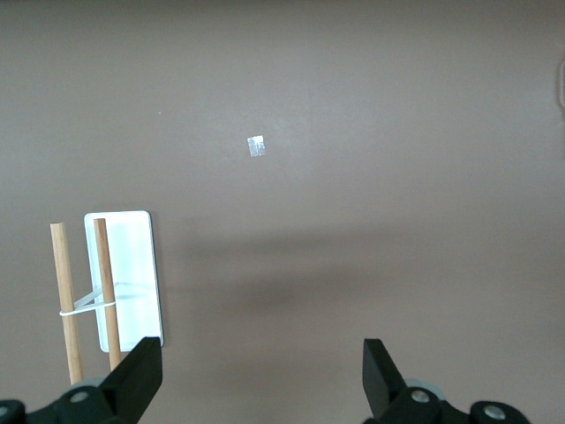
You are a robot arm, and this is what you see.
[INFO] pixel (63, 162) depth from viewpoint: 0.563 meters
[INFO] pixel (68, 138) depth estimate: 0.559 meters
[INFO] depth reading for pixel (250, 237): 0.576 meters
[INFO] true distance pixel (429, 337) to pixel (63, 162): 0.692 meters
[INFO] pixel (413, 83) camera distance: 0.547 meters
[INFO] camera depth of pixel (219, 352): 0.600 meters
